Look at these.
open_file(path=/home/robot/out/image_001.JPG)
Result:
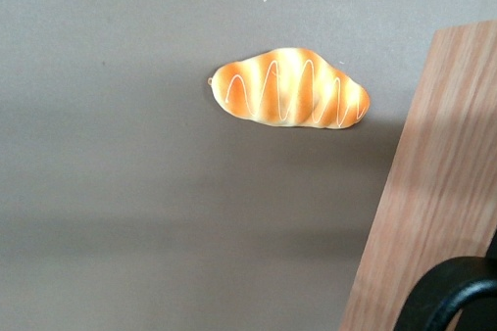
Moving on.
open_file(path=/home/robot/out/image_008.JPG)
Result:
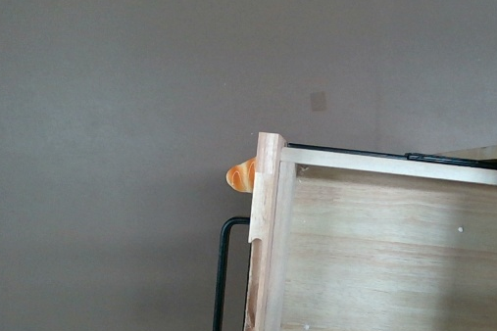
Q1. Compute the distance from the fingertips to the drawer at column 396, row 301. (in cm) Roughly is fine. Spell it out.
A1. Twenty-nine centimetres.

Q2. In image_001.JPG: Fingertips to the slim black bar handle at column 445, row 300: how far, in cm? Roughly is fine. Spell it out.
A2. Eight centimetres.

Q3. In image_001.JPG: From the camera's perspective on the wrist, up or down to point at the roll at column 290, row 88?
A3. Up.

